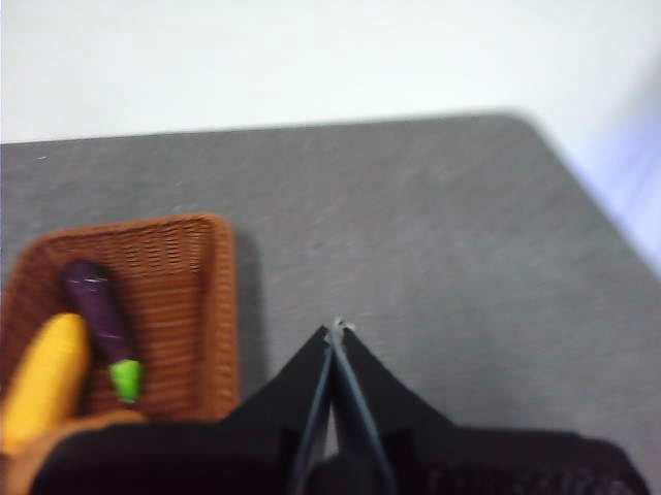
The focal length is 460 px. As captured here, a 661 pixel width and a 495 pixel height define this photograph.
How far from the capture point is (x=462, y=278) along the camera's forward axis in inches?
20.03

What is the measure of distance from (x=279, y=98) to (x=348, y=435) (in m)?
0.663

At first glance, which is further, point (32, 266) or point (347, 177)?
point (347, 177)

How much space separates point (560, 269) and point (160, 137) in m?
0.578

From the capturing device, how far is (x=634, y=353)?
1.464 ft

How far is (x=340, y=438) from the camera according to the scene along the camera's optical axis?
11.0cm

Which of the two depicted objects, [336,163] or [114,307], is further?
[336,163]

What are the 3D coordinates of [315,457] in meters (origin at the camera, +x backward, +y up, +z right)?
(-0.095, -0.043, -0.005)

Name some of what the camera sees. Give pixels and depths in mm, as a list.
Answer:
- corn [44, 382]: 347 mm

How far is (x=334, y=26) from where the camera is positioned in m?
0.641

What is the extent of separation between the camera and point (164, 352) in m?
0.421

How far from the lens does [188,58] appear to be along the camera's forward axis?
641mm

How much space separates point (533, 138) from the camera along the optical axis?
72.4cm

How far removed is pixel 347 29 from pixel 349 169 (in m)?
0.193

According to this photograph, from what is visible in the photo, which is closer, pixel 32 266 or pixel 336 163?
pixel 32 266

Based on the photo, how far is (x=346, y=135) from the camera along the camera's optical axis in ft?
2.372

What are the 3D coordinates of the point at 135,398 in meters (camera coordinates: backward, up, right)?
(-0.382, -0.125, -0.166)

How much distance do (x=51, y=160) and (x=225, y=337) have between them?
461mm
